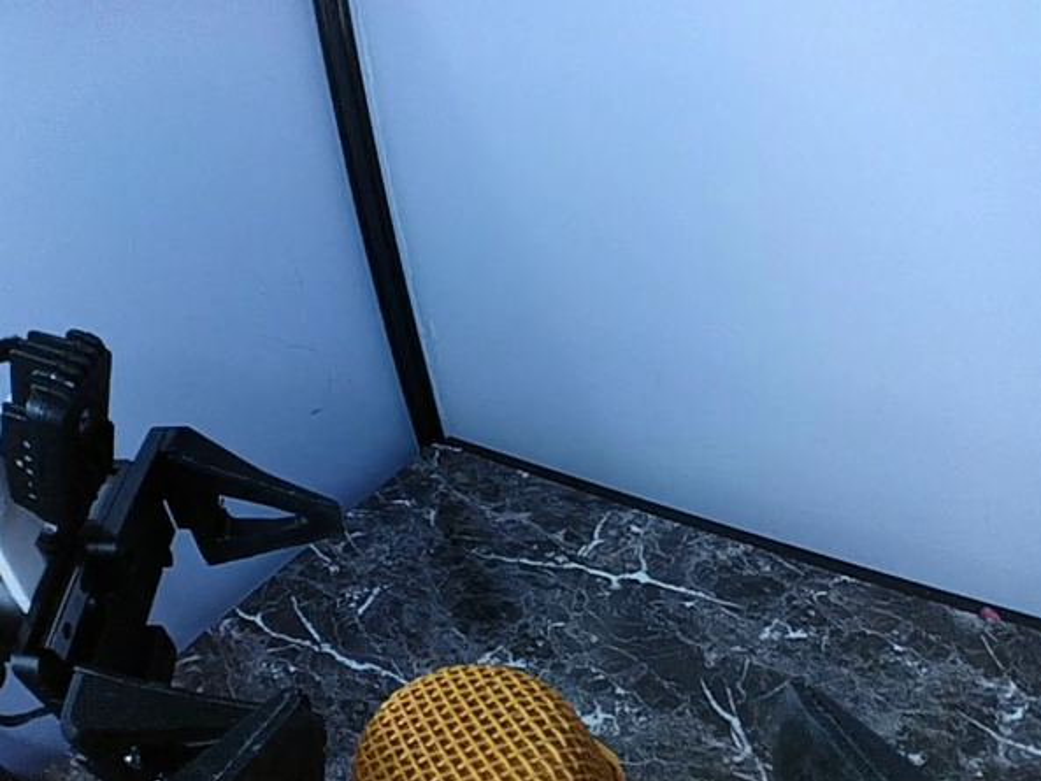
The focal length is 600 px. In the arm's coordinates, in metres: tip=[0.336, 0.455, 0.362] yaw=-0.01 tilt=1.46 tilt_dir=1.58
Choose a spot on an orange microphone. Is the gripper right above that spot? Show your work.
Orange microphone: at (478, 753)
Spot straight below the gripper: (547, 727)
Gap right in the image ≈ -0.009 m
Gap up in the image ≈ -0.013 m
Image right, in the arm's axes = (cos(yaw), sin(yaw)) = (cos(-0.01), sin(-0.01)) = (1.000, -0.010)
Image up, in the arm's axes = (-sin(yaw), cos(yaw)) = (0.010, 1.000)
Move = gap right × image right + gap up × image up = -0.009 × (1.000, -0.010) + (-0.013) × (0.010, 1.000) = (-0.009, -0.013) m
Target = tip + move = (0.336, 0.455) + (-0.009, -0.013) = (0.327, 0.442) m
Length of the move = √((-0.009)² + (-0.013)²) = 0.016 m
Lined up (within 0.02 m)? 0.016 < 0.02, so yes
